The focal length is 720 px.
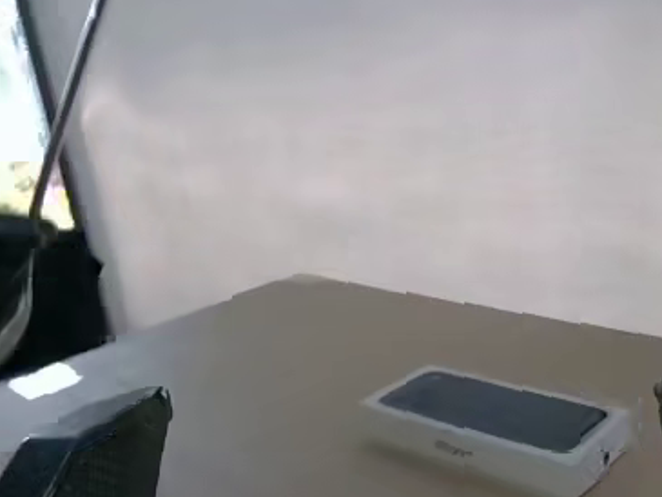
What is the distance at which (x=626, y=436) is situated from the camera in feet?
1.553

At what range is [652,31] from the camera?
0.795m

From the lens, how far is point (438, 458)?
19.77 inches

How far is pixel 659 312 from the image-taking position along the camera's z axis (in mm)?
849

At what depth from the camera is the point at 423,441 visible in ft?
1.668

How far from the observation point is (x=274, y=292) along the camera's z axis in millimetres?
949

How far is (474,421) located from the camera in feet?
1.596

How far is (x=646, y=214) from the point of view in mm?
837

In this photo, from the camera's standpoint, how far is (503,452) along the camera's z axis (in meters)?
0.459
